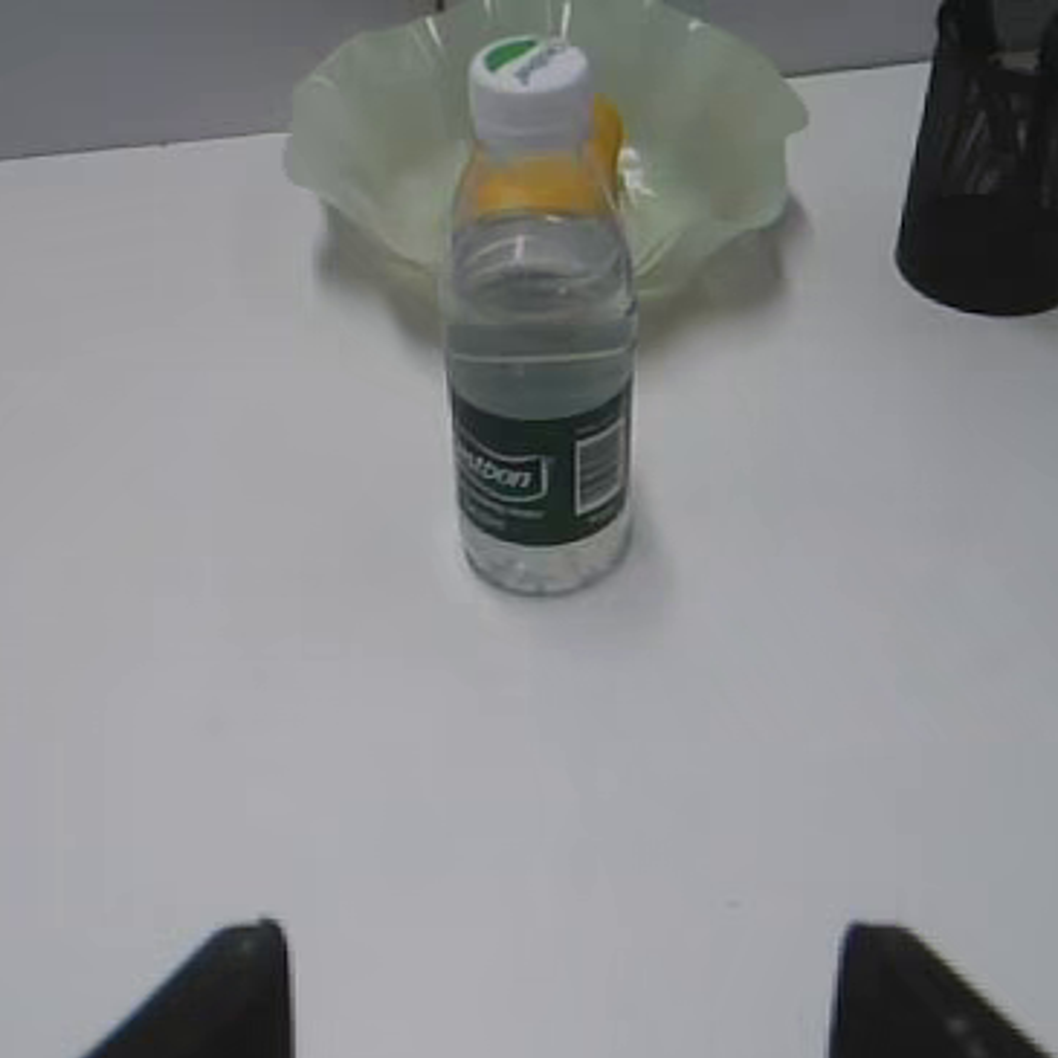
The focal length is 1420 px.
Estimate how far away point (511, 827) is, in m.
0.417
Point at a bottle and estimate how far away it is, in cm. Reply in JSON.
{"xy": [540, 381], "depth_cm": 41.2}
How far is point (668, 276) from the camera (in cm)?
56.1
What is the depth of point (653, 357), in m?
0.564
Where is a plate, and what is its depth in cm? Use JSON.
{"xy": [731, 131], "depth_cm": 60.8}
